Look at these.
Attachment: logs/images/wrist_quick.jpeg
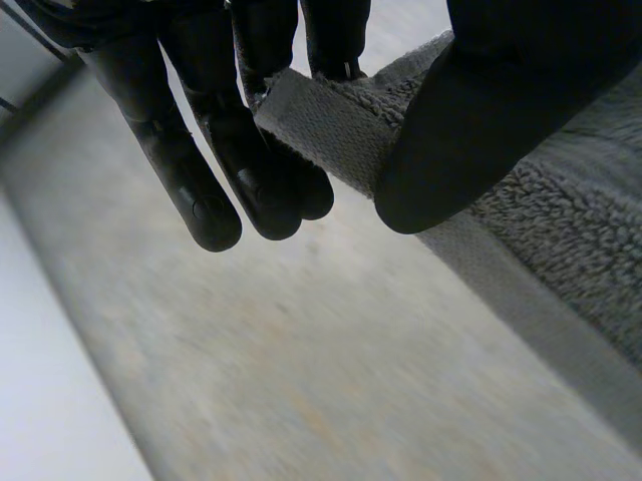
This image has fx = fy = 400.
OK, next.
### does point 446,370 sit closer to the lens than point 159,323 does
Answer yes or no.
Yes.

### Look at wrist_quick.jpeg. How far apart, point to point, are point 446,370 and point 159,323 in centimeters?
Looks like 47.5 cm.

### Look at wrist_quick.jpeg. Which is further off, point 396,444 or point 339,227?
Point 339,227, it's more distant.

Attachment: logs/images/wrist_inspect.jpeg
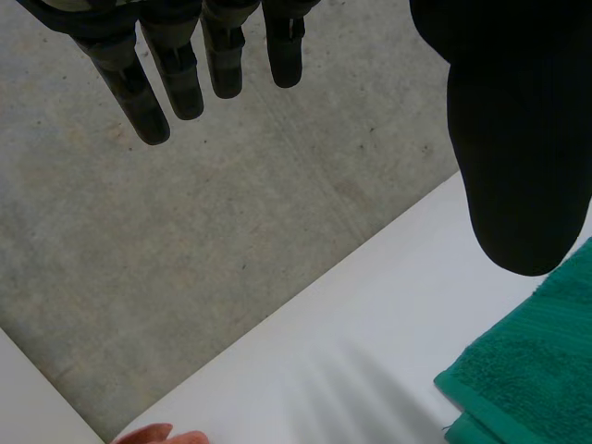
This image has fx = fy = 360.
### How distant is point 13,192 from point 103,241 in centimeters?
Estimated: 15.3 cm.

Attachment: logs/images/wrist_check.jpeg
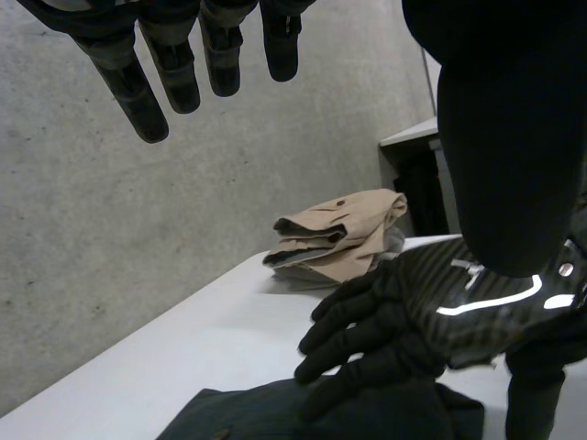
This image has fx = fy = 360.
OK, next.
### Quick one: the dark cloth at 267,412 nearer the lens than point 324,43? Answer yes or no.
Yes.

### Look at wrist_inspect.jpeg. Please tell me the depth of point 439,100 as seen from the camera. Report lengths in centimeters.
71.9 cm or so.

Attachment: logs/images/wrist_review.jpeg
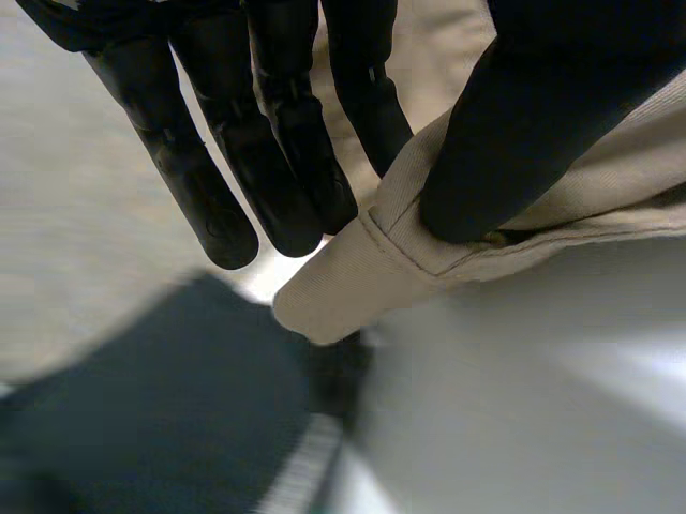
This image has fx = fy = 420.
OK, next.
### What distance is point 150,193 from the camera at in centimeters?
It's roughly 51.0 cm from the lens.

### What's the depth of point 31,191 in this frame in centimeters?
It's roughly 46.8 cm from the lens.

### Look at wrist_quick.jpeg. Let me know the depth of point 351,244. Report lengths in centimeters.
Approximately 60.1 cm.

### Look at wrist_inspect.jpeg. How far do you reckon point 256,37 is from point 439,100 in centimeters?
Straight line: 37.4 cm.

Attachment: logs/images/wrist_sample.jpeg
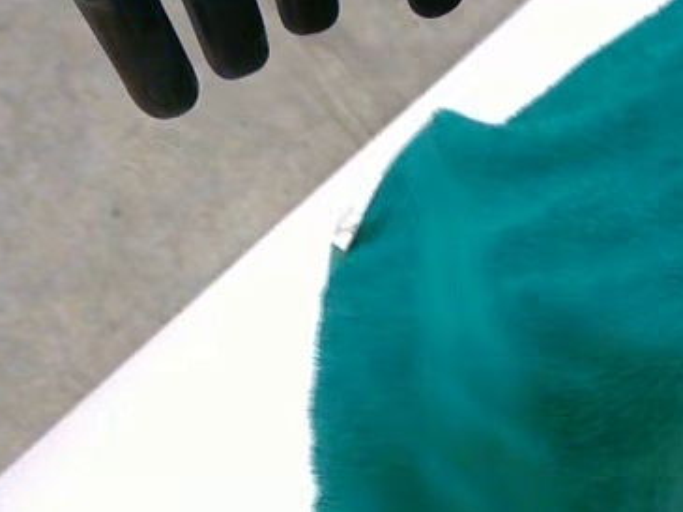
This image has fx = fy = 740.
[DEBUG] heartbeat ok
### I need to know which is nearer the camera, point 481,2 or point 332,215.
Point 332,215 sits closer.

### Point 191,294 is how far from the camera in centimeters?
Looks like 66.3 cm.

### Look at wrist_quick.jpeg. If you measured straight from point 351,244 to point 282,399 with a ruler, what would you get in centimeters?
Straight line: 24.4 cm.

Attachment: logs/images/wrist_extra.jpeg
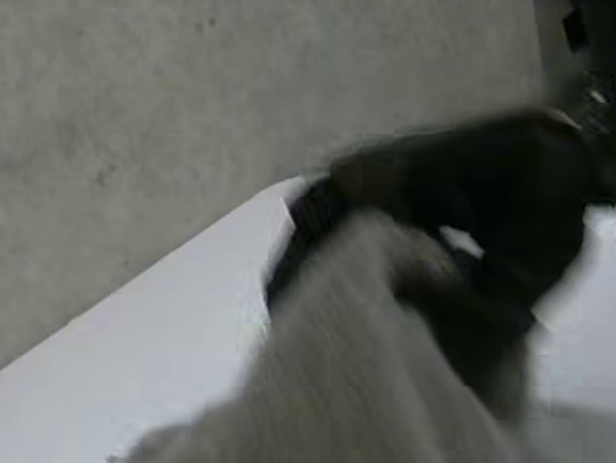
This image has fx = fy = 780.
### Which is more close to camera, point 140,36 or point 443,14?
It's point 140,36.

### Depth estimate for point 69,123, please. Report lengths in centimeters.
It's roughly 74.4 cm from the lens.

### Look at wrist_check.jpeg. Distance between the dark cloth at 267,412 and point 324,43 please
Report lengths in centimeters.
Roughly 139.2 cm.

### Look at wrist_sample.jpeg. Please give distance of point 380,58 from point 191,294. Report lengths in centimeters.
Approximately 27.5 cm.

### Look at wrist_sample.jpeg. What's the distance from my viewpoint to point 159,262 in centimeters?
It's roughly 65.3 cm from the lens.

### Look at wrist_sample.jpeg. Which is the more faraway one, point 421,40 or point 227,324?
Farther: point 421,40

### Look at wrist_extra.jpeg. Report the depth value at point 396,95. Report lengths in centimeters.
Its depth is about 119.3 cm.

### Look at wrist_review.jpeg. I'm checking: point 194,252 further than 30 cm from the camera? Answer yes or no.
Yes.

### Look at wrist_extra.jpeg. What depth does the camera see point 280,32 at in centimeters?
That's 99.2 cm.

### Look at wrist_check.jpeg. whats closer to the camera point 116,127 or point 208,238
That would be point 116,127.

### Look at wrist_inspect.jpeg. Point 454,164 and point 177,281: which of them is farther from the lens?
Point 454,164 is more distant.

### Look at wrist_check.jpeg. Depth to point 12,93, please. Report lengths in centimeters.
Depth: 58.2 cm.

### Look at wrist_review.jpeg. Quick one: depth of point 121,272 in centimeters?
51.2 cm, roughly.

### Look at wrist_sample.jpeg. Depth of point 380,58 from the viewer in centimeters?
I'd say 68.2 cm.

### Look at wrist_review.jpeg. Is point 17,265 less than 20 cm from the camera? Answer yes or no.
No.

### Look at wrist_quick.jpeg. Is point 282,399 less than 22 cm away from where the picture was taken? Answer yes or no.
No.

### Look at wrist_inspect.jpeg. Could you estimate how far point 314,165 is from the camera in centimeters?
I'd estimate 67.0 cm.

